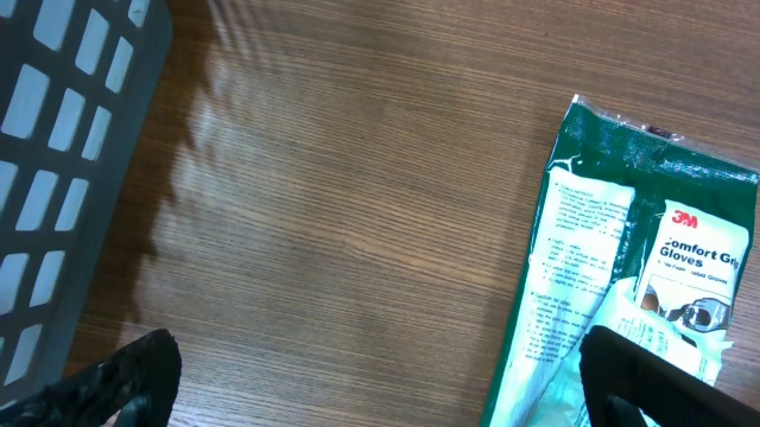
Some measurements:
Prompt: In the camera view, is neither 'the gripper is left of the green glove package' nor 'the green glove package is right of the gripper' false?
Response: yes

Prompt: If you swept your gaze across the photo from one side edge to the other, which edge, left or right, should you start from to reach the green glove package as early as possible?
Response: right

